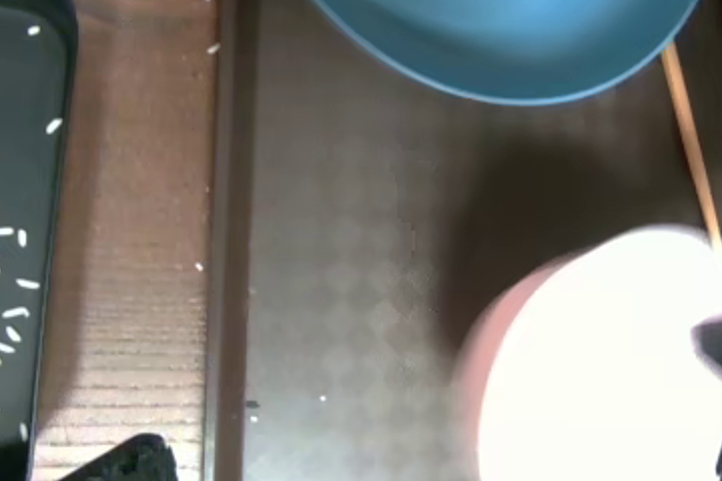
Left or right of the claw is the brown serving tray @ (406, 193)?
left
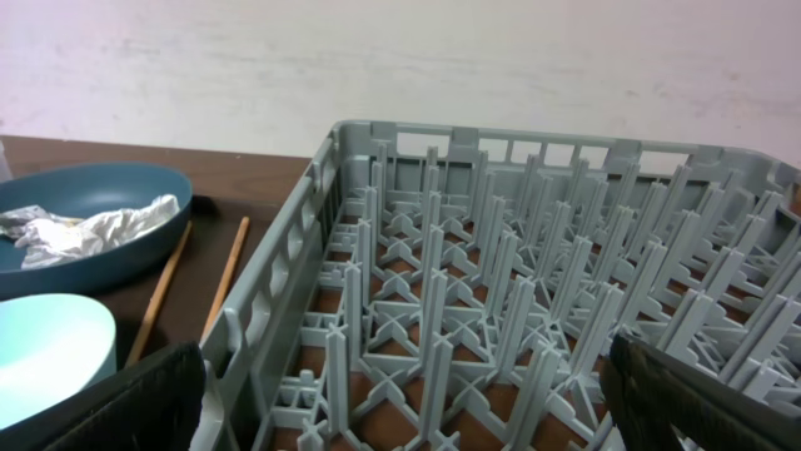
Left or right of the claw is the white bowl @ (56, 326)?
left
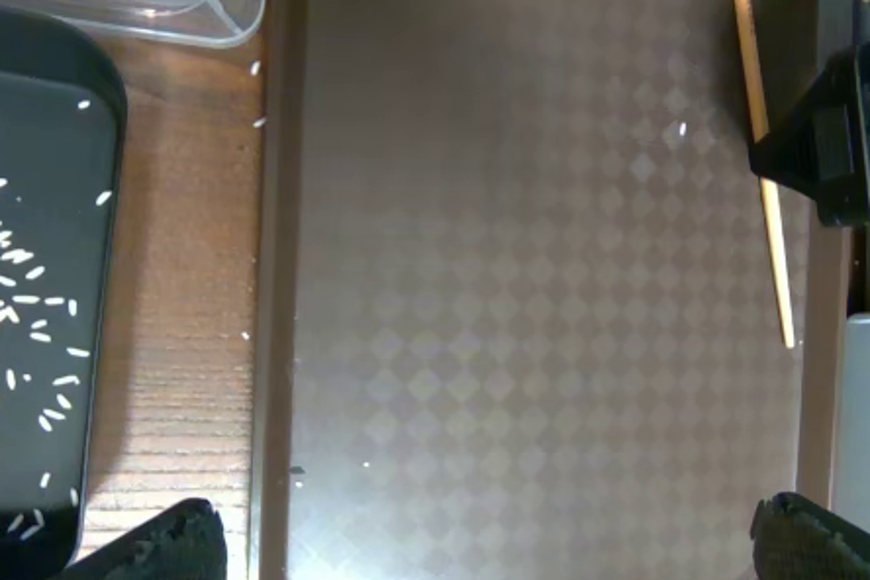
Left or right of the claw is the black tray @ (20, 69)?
left
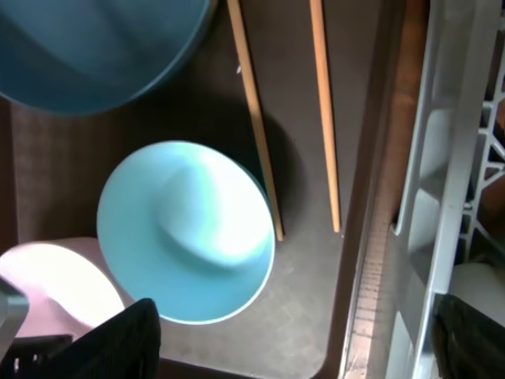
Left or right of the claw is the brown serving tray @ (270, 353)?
left
